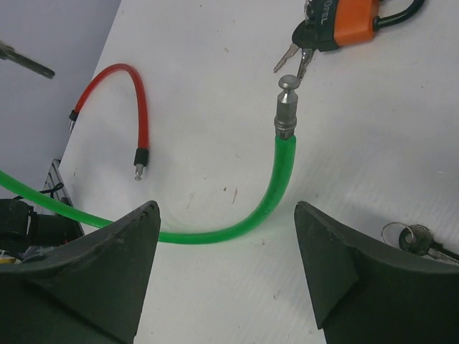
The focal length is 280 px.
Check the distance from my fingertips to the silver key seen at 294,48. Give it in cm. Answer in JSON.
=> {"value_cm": 18.6}
